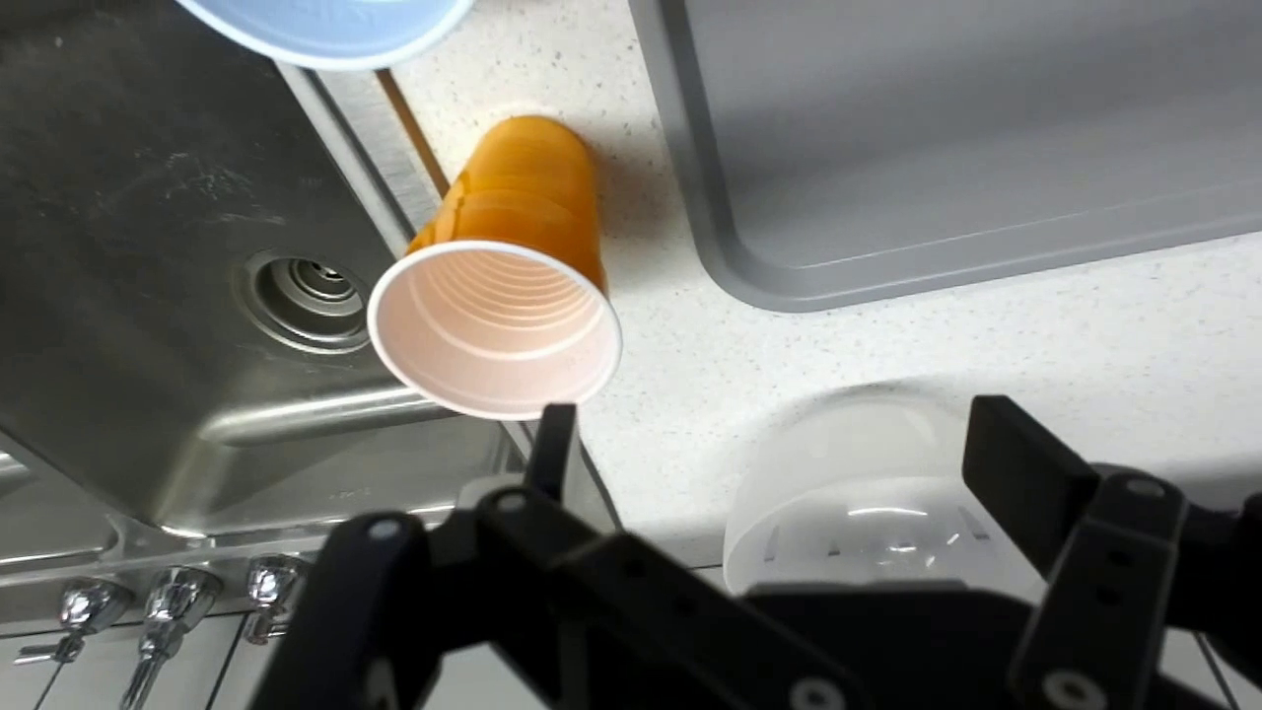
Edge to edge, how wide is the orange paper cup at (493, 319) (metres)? 0.084 metres or so.
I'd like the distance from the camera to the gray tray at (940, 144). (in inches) That's 13.1 inches.
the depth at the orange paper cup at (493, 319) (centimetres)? I'd estimate 31.6 centimetres.
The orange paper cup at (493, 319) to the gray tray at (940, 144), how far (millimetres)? ~220 millimetres
